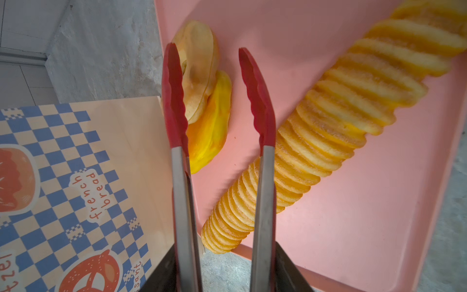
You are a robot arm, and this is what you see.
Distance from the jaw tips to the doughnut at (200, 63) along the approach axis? 106 mm.
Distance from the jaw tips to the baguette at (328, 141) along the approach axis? 59 mm.
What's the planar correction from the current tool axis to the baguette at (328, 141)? Right 81 mm; up 39 mm.
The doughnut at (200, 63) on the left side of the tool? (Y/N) Y.
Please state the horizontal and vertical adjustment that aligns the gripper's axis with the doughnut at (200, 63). Left 25 mm; up 90 mm.
